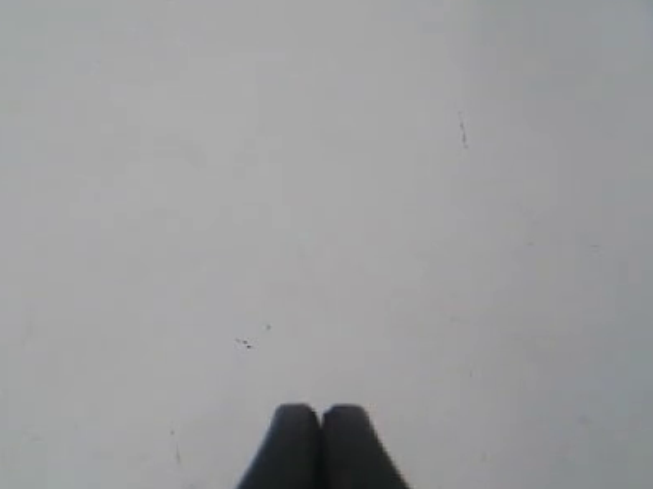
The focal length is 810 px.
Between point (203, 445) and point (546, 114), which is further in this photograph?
point (546, 114)

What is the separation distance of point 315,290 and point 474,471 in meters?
0.126

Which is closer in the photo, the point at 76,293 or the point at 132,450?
the point at 132,450

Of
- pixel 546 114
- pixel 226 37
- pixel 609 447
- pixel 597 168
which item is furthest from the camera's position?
pixel 226 37

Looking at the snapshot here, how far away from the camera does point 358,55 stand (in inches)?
23.61

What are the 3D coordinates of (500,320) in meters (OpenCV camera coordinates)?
(0.090, 0.039, 0.422)

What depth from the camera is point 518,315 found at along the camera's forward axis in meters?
0.425

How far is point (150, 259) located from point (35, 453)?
0.410 ft

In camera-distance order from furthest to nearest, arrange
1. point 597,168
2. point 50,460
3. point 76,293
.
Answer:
point 597,168, point 76,293, point 50,460

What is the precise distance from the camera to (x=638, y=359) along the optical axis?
16.07 inches

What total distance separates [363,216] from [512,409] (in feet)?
0.481

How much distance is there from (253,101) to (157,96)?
65 millimetres

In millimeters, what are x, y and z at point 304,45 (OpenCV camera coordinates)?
(-17, -148, 604)

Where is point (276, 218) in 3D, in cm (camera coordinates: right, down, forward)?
(-2.9, -1.5, 46.8)

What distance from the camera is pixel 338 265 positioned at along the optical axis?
44.3 centimetres

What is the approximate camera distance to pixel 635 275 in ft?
1.482

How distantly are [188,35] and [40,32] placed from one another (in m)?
0.108

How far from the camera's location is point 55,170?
19.13 inches

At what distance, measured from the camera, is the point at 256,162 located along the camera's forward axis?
504 millimetres

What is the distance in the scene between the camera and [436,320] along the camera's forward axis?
0.419 meters

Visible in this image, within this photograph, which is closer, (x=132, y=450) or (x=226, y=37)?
(x=132, y=450)

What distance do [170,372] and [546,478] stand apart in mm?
176

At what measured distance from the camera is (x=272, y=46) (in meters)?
0.600
